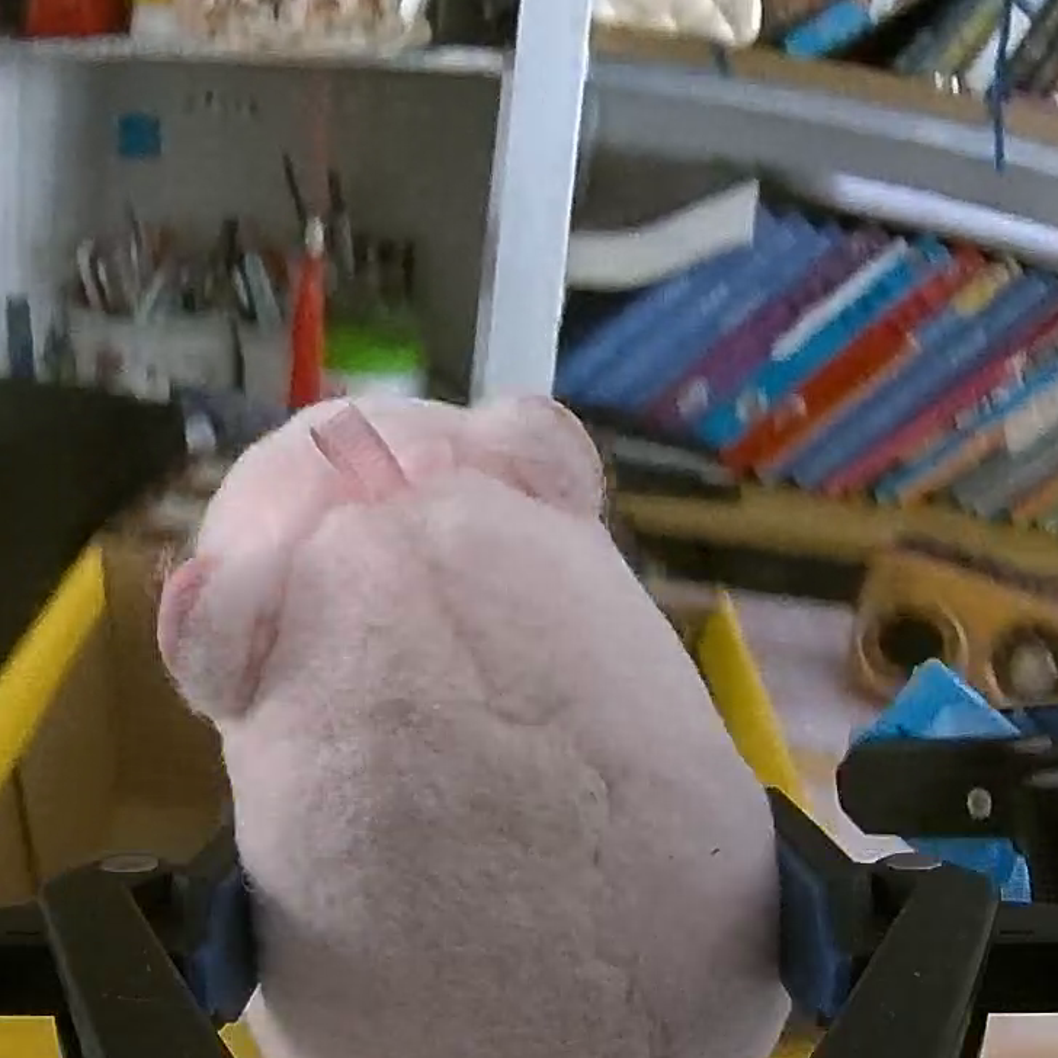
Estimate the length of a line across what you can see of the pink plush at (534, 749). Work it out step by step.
True span ≈ 5.3 cm
Opposite edges: (232, 825), (712, 706)
Apparent span = √((712 − 232)² + (825 − 706)²) = 495 px
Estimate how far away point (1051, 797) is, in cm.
20.3
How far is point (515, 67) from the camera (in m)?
0.556
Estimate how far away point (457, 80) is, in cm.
82.3
